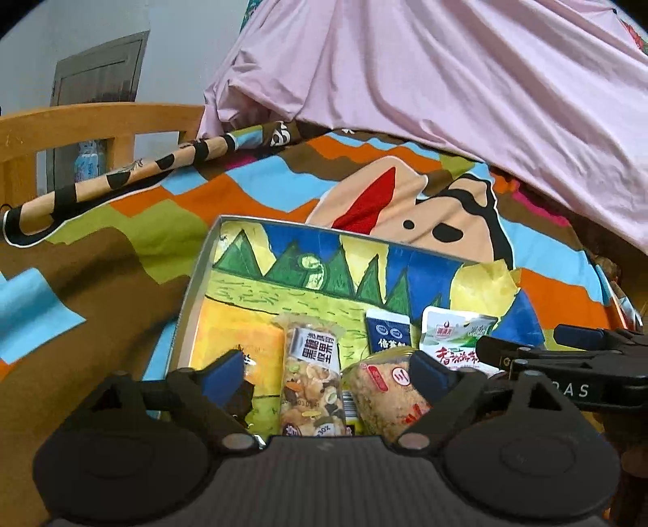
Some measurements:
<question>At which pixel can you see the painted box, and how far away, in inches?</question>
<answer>column 195, row 284, 8in</answer>
